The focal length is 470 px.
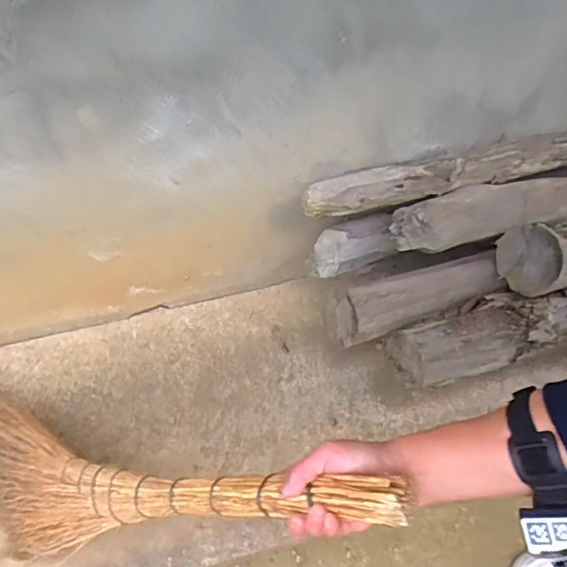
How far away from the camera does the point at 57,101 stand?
56.1cm

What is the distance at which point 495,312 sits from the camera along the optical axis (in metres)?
0.74

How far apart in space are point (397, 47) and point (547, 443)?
0.55m

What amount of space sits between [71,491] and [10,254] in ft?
1.30

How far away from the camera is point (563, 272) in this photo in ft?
2.26

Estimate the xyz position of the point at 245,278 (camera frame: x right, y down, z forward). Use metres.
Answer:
(-0.085, -0.011, 1.030)

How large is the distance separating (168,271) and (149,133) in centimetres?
35.0

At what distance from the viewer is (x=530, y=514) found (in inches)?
13.88

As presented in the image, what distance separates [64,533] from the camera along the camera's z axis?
0.68 metres

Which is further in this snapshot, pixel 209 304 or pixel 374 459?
pixel 209 304

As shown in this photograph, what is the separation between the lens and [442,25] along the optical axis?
0.64 m

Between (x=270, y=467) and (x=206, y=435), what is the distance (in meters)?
0.14

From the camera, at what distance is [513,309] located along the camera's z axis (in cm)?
74.5

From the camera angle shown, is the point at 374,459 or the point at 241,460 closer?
the point at 374,459

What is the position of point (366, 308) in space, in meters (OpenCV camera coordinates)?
(0.139, 0.042, 0.785)

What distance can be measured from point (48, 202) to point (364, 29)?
513 mm

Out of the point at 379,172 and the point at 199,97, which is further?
the point at 379,172

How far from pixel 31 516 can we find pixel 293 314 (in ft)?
1.97

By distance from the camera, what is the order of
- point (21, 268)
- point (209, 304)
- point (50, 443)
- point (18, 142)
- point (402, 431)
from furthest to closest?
point (209, 304) → point (402, 431) → point (21, 268) → point (50, 443) → point (18, 142)

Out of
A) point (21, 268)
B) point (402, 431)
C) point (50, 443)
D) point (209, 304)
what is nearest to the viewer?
point (50, 443)

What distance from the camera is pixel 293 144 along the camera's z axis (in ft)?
2.42

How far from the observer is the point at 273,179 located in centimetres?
79.1

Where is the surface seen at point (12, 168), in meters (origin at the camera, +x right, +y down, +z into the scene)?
(-0.359, -0.152, 0.621)
